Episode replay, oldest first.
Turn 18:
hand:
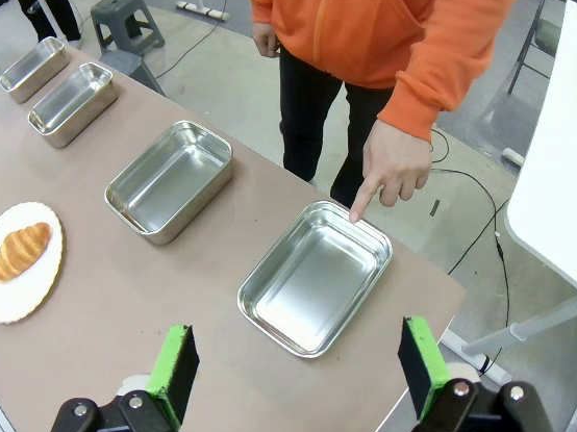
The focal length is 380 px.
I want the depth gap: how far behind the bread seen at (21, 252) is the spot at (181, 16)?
The gap is 1.86 metres.
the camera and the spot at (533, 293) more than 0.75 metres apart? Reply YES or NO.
YES.
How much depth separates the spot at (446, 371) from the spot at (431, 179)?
1.51 metres, approximately.
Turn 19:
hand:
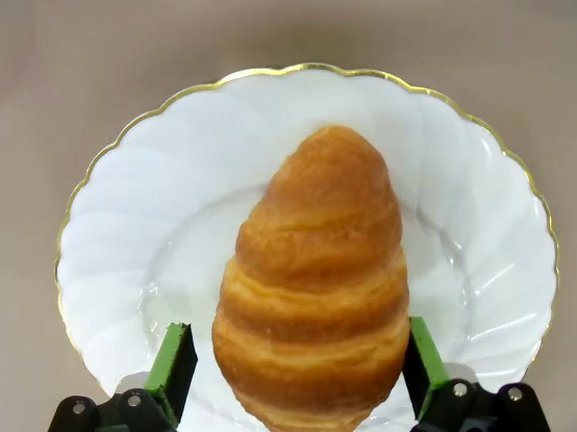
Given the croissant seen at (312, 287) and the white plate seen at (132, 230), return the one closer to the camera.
The closer one is the croissant.
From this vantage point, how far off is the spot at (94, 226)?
I'd say 0.13 metres.
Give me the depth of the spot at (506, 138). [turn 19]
Its depth is about 0.12 metres.
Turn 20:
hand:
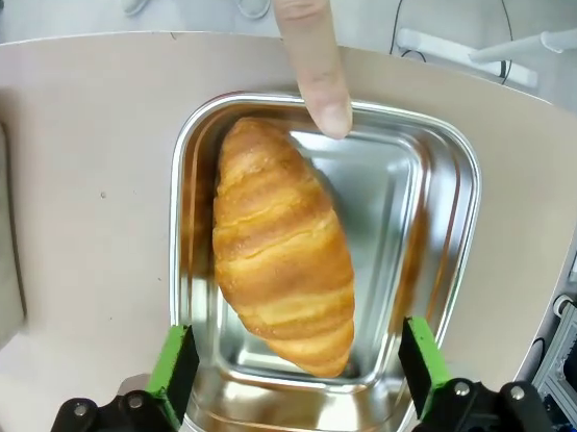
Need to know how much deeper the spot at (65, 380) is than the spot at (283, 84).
The spot at (65, 380) is farther by 0.07 metres.
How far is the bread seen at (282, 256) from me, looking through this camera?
About 0.16 metres from the camera.
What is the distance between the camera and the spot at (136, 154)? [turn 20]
Around 0.20 metres.
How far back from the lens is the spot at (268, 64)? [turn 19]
Approximately 0.12 metres.
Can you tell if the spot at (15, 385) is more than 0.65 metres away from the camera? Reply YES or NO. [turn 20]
NO.
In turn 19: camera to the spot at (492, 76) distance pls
Approximately 0.11 metres.
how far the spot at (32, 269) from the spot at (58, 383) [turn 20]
I get 0.11 metres.
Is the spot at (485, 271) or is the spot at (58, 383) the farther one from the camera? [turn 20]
The farther one is the spot at (58, 383).
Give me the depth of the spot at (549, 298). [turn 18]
1.31 metres.
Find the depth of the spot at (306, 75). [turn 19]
Approximately 0.10 metres.
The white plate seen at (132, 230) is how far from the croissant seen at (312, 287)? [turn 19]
Roughly 0.07 metres.
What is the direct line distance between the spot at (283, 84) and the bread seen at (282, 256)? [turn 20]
Around 0.09 metres.
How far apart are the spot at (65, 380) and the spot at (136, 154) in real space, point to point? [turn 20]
Somewhere around 0.20 metres.
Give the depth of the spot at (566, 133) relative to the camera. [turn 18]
I'd say 0.61 metres.
